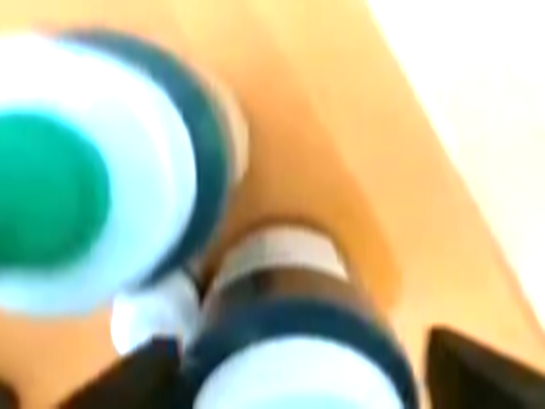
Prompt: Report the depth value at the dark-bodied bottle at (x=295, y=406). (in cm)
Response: 6.6

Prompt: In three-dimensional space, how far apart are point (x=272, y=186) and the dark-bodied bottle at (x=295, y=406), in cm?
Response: 9.6

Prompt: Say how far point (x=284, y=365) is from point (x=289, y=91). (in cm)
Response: 9.6

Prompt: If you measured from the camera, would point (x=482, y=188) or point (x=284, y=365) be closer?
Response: point (x=284, y=365)

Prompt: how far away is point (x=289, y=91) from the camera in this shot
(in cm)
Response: 15.5

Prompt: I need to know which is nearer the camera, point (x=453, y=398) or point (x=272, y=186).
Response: point (x=453, y=398)

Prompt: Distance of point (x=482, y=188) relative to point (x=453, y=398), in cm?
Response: 7.8

